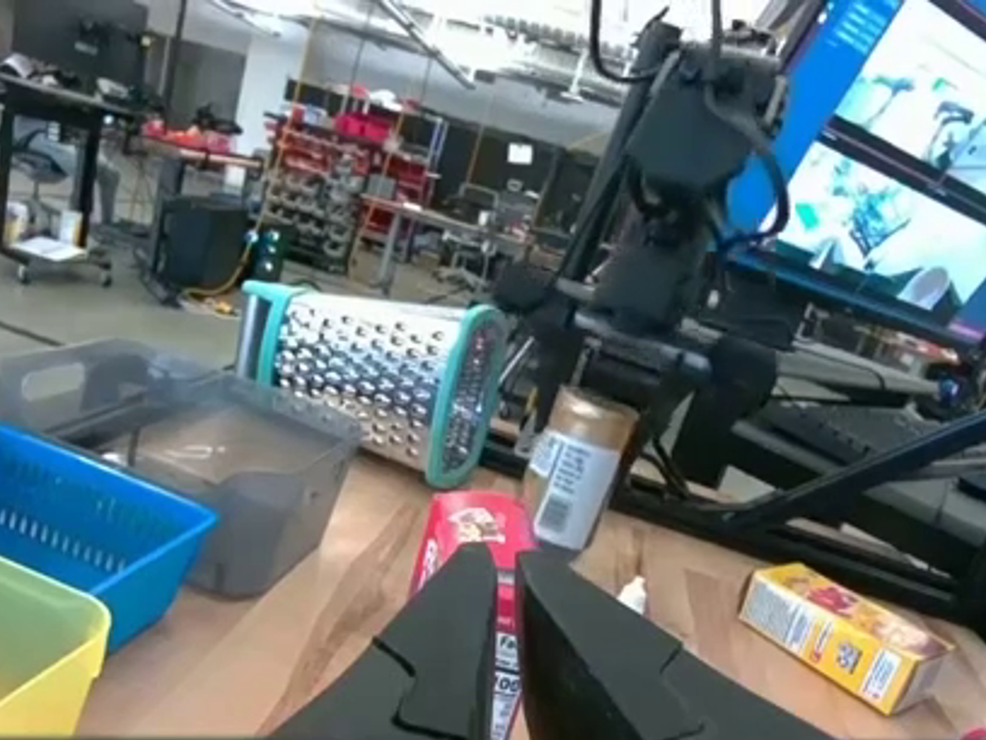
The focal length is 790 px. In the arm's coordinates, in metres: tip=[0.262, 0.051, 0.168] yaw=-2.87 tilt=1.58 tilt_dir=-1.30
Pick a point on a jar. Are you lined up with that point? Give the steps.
Jar: at (569, 475)
Spot straight below the gripper: below the image
Error right in the image ≈ 0.110 m
Error up in the image ≈ 0.383 m
Image right, in the arm's axes = (cos(yaw), sin(yaw)) = (cos(-2.87), sin(-2.87)) = (-0.963, -0.268)
Image up, in the arm's axes = (-sin(yaw), cos(yaw)) = (0.268, -0.963)
Move = error right · image right + error up · image up = 0.110 · (-0.963, -0.268) + 0.383 · (0.268, -0.963) = (-0.003, -0.398) m
Goal = tip + move = (0.262, 0.051) + (-0.003, -0.398) = (0.259, -0.347) m
Distance to move = √((-0.003)² + (-0.398)²) = 0.398 m
Lined up (within 0.02 m)? 0.398 ≥ 0.02, so no
